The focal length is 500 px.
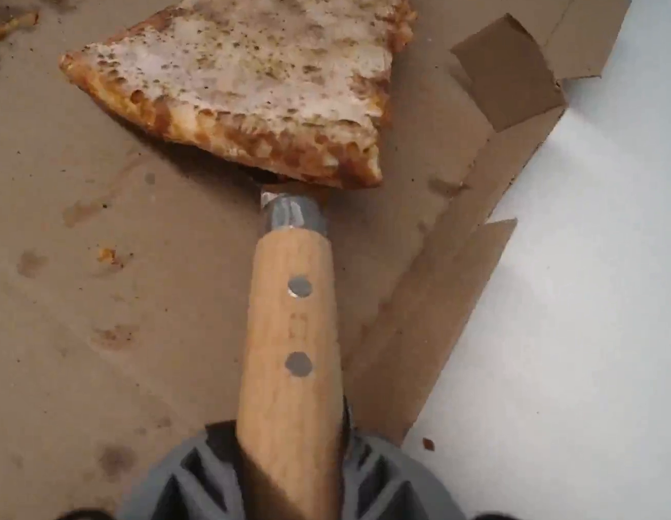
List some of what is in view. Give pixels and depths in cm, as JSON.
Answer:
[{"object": "server", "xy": [289, 337], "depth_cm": 10.5}]

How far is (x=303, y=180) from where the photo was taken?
155 mm

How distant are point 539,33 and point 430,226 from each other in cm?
17.7

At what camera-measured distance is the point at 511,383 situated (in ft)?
0.635

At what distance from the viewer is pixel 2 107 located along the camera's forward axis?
18.8 centimetres

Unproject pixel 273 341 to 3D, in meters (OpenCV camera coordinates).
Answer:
(-0.013, 0.017, 0.105)

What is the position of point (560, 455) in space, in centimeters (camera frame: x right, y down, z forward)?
(8.7, 7.4, 18.5)

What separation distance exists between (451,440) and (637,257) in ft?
0.471

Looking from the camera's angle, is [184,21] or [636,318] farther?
[636,318]

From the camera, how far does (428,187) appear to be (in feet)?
0.742

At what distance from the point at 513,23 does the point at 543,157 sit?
0.230 ft

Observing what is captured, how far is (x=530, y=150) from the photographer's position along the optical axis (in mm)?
218

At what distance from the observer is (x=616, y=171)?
10.65 inches

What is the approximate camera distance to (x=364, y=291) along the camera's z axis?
0.193 meters

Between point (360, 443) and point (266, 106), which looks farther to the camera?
point (266, 106)

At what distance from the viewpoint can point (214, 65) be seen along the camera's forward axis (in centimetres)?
18.0

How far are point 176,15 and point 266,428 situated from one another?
17.6 centimetres

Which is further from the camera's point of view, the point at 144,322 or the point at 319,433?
the point at 144,322
